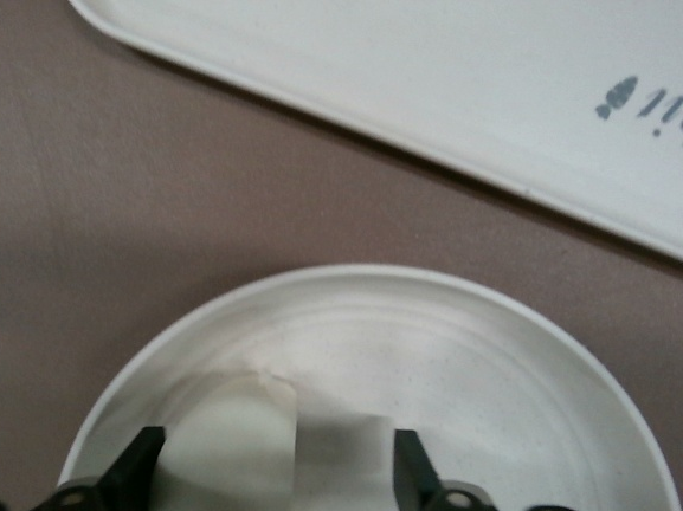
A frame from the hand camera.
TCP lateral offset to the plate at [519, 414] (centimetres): right by 8.3
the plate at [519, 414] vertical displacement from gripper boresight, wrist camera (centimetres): up by 2.0
